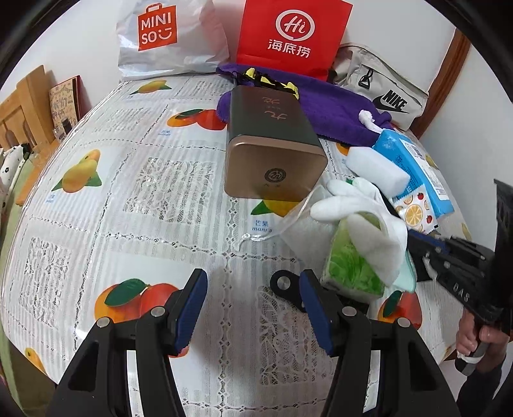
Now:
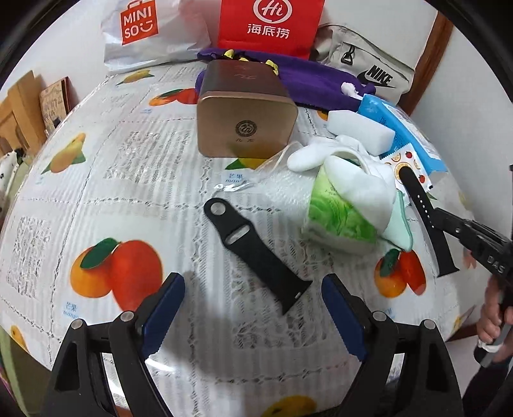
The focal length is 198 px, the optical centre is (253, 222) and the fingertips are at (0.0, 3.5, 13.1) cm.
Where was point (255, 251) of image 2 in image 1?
[280, 299]
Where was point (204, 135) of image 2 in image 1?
[232, 179]
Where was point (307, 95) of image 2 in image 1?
[328, 128]
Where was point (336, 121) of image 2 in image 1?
[355, 160]
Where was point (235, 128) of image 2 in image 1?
[265, 175]
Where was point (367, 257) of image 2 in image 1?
[374, 303]
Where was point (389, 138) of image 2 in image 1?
[404, 182]
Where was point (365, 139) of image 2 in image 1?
[380, 180]
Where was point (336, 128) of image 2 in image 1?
[354, 166]
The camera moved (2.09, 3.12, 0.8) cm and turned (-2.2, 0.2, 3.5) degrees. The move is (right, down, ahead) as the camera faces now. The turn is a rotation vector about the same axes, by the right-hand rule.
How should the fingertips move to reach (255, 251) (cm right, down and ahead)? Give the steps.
Same point in image 1: (280, 299)
Lens distortion: too large to triangulate
Depth by eye ≈ 13.2 cm
Right of the camera = (x - centre x) * depth / focal length = (255 - 253) * 13.2 / 198 = 0.1 cm
Down from the camera = (y - centre y) * depth / focal length = (251 - 222) * 13.2 / 198 = 1.9 cm
From the fingertips = (right, down, depth) - fingertips = (0.1, 1.9, 13.2) - (0.0, 3.5, 13.1) = (0.1, -1.6, 0.1) cm
Between the fingers? maybe
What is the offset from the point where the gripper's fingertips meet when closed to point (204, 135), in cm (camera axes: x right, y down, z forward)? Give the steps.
Same point in image 1: (232, 179)
Lens distortion: too large to triangulate
Depth by eye ≈ 15.0 cm
Right of the camera ≈ -4.1 cm
Down from the camera ≈ -7.3 cm
From the fingertips = (right, down, depth) - fingertips = (-4.1, -7.3, 15.0) - (0.0, 3.5, 13.1) = (-4.1, -10.8, 1.9) cm
Between the fingers? no
